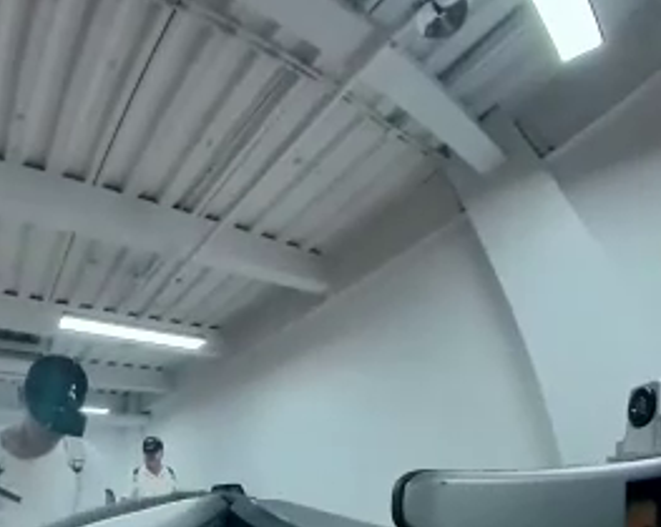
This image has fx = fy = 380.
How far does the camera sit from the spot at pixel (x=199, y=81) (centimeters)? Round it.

The spot at pixel (x=199, y=81) sits about 176 cm away.

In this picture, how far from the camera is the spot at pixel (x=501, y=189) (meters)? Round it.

It's about 2.33 m away.

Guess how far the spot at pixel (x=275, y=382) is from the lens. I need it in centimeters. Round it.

349 cm.

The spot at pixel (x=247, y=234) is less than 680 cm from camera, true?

yes

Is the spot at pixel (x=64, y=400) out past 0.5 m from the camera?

yes

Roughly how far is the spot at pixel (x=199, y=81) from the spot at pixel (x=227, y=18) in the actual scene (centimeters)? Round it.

It comes to 36 cm.

